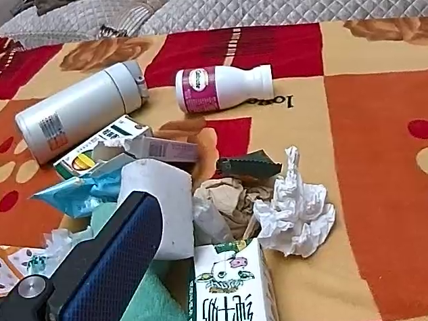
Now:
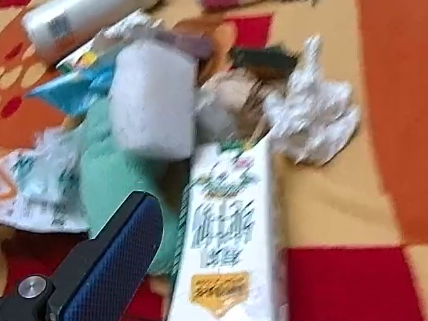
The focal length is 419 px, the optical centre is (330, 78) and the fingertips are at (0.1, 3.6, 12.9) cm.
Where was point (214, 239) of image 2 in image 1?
out of view
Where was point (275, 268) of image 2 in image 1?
out of view
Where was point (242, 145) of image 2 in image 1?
[236, 246]
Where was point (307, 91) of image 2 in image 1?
[291, 195]
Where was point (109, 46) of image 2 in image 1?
[110, 156]
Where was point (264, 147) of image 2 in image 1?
[256, 247]
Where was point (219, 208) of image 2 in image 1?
[223, 300]
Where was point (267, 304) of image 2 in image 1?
out of view
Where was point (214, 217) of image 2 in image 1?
[220, 308]
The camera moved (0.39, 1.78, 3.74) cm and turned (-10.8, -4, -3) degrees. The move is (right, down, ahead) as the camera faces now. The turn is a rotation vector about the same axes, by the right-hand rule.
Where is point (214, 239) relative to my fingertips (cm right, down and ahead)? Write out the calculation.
In image 1: out of view, so can't triangulate
Estimated depth: about 17.9 cm
Right of the camera: about -5.4 cm
Down from the camera: about 7.5 cm
From the fingertips = (right, down, depth) - fingertips = (-5.4, 7.5, 17.9) - (0.1, 3.6, 12.9) = (-5.5, 3.9, 5.0) cm
Between the fingers? no
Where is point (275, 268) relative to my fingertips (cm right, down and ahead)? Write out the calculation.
In image 1: out of view, so can't triangulate
Estimated depth: about 17.2 cm
Right of the camera: about -2.5 cm
Down from the camera: about 8.4 cm
From the fingertips = (right, down, depth) - fingertips = (-2.5, 8.4, 17.2) - (0.1, 3.6, 12.9) = (-2.6, 4.8, 4.3) cm
Between the fingers? no
